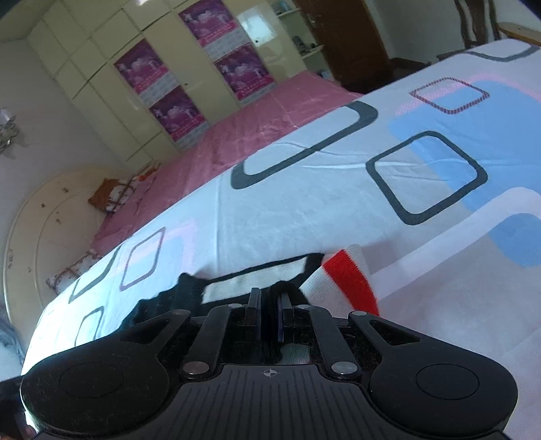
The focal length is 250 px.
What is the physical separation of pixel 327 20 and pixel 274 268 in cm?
306.9

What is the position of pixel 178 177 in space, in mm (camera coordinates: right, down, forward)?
(-595, -360, 1508)

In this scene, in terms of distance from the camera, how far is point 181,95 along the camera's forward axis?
2.008 meters

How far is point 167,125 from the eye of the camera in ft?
7.104

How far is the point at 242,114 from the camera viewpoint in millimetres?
1544

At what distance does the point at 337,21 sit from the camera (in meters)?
2.034

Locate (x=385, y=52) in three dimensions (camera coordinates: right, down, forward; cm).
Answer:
(142.5, -227.3, 231.2)

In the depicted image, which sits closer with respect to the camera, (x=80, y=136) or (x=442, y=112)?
(x=442, y=112)

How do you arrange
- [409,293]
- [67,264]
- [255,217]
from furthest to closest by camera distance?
[67,264]
[255,217]
[409,293]

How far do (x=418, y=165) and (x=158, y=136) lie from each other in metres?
2.527

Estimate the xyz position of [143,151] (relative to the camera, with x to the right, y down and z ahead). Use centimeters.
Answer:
(-132.3, -85.3, 226.7)

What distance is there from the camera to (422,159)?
0.231 meters

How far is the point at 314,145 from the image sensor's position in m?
0.352

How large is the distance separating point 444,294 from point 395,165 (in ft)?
0.514

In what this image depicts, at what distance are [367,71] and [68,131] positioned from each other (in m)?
3.282

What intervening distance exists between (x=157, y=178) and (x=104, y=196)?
0.482 metres

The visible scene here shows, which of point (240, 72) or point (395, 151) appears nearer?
point (395, 151)

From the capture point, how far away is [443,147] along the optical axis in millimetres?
223

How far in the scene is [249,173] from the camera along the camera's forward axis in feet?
1.302

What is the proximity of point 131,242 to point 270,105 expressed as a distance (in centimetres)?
123.8

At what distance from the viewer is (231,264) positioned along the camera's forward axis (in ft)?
0.904

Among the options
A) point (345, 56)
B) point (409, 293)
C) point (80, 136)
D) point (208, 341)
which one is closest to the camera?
point (208, 341)

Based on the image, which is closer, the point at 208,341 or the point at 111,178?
the point at 208,341
